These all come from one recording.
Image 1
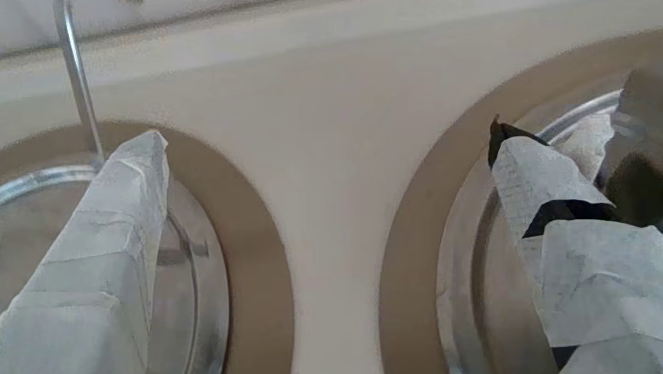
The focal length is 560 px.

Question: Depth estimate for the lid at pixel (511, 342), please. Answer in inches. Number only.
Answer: 9.9

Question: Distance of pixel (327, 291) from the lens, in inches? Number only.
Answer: 11.3

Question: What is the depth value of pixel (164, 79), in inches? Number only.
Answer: 15.7

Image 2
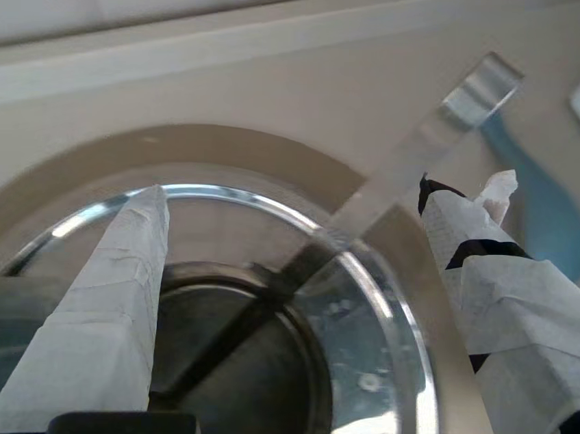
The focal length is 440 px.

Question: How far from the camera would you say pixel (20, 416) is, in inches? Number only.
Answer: 2.3

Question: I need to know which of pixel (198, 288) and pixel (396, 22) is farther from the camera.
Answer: pixel (396, 22)

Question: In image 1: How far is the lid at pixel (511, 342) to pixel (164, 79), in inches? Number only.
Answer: 11.2

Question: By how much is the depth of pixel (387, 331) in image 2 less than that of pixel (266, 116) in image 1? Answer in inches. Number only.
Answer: 4.9

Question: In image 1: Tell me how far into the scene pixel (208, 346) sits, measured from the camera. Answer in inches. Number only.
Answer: 10.9

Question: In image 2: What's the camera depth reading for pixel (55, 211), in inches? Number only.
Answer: 9.3

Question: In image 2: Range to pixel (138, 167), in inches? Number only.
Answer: 10.1

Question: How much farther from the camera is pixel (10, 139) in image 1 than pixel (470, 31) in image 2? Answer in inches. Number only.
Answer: 2.5

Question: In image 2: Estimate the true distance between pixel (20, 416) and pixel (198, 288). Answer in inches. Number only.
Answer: 7.2

